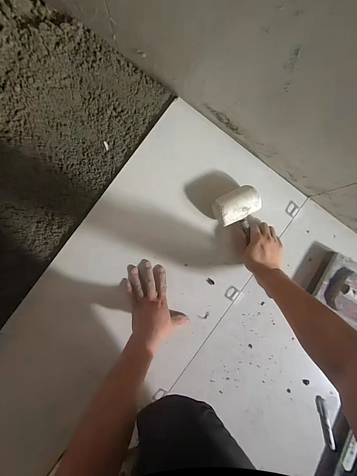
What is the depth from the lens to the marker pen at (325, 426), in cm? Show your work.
Edge pixels: (318, 395), (332, 451)
Physical size parallel to the image plane ~ 14.7 cm
Apparent size = sqrt((332 - 318)**2 + (451 - 395)**2) = 58 px
Focal length ~ 240 px
Distance from the camera = focal length * physical size / apparent size = 240 * 14.7 / 58 = 60.8 cm
